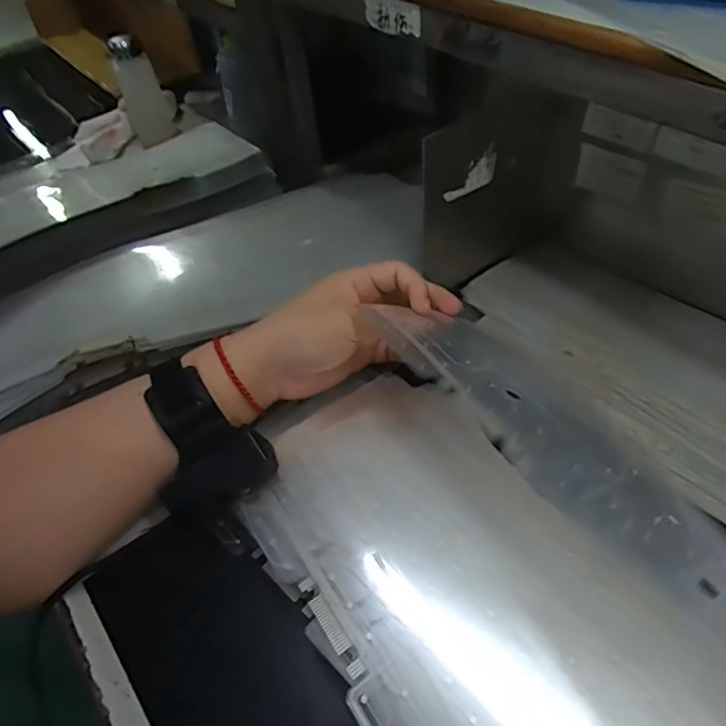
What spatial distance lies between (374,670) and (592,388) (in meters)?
0.25

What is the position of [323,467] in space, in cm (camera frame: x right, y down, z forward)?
(-2.6, 6.8, 36.3)

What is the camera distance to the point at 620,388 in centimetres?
42.1

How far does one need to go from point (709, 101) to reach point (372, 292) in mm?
216

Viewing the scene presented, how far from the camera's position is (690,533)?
0.27 m

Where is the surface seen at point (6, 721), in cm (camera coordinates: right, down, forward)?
(-32.9, 33.1, 51.5)

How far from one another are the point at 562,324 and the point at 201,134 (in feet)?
1.44

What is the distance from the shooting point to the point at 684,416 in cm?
40.2

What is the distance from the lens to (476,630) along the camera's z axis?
0.29 meters

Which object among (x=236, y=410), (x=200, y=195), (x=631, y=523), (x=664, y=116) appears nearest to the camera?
(x=631, y=523)

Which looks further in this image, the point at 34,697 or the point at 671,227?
the point at 34,697

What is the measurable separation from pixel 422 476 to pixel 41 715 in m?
0.47

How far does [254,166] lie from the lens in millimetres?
611

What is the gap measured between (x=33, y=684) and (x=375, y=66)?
2.511 feet

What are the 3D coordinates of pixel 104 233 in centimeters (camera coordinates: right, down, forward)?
(-24.6, -12.3, 53.0)

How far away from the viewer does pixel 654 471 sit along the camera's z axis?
30.3cm

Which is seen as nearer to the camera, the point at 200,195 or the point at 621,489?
the point at 621,489

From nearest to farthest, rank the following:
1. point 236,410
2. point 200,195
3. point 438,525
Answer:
point 438,525 < point 236,410 < point 200,195

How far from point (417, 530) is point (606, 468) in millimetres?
112

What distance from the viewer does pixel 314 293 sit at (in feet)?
1.23

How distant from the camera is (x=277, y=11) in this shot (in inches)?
21.28

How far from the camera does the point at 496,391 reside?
311 millimetres
